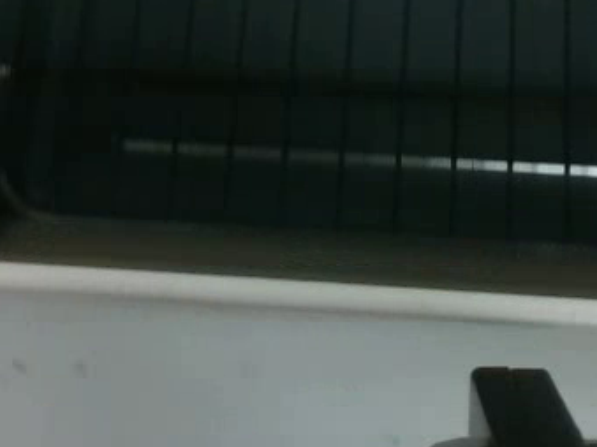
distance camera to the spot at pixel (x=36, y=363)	46.3cm
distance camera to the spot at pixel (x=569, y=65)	46.5cm
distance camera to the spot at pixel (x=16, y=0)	43.2cm
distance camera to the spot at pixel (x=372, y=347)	45.6cm
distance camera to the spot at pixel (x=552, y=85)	46.3cm
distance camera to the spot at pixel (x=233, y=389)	45.4cm
